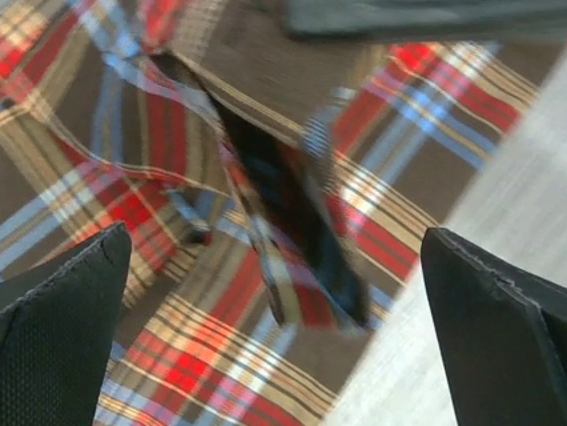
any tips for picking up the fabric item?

pinch a raised fold, lift gently

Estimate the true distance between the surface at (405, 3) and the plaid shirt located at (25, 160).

10.2 in or so.

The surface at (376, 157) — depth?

The camera is 12.1 in from the surface at (376, 157).

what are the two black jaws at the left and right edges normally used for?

gripping and picking up objects

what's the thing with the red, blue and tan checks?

plaid cloth, looks like a shirt

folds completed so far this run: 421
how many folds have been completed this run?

421 folds

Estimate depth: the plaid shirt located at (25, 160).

Close to 11.2 in.

